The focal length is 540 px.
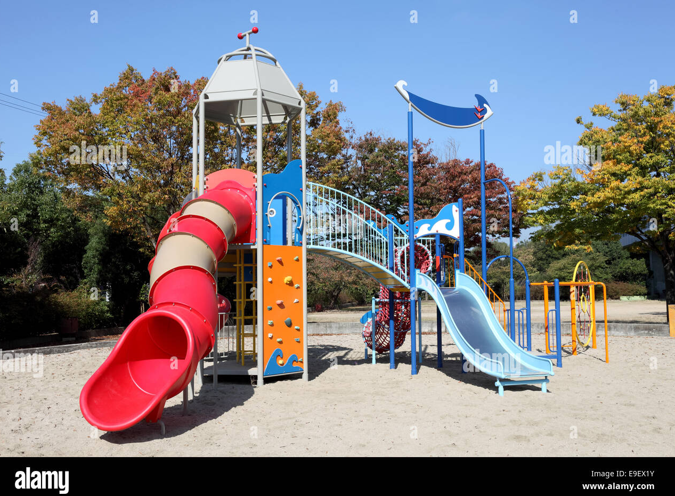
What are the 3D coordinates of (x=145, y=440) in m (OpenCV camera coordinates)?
(-2.19, 2.20, 6.17)

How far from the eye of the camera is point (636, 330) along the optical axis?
58.4 ft

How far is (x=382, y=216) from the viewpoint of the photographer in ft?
39.6

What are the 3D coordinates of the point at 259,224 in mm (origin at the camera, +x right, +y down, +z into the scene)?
(-1362, -419, 9494)

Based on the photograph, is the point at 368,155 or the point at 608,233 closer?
the point at 608,233

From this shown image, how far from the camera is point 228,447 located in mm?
5838

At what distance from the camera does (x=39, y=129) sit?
787 inches

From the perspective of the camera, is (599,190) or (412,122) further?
(599,190)

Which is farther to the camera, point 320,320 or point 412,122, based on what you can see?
point 320,320

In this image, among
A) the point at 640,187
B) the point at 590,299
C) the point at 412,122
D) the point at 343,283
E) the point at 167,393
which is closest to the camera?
the point at 167,393

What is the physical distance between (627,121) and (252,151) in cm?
1309

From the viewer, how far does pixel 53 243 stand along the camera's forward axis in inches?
934

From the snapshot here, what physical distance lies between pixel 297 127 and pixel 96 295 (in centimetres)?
1084

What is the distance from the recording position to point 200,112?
10.1 metres

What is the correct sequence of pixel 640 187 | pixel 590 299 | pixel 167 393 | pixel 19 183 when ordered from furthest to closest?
pixel 19 183 → pixel 640 187 → pixel 590 299 → pixel 167 393

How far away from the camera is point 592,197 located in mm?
17739

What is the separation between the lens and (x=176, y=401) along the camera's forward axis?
8377mm

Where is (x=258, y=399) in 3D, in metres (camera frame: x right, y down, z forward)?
(-1.23, 2.36, 8.41)

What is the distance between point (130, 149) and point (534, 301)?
32272 mm

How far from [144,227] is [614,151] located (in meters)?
16.6

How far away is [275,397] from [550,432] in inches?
163

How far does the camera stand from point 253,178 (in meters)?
10.1

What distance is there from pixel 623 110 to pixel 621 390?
45.8ft
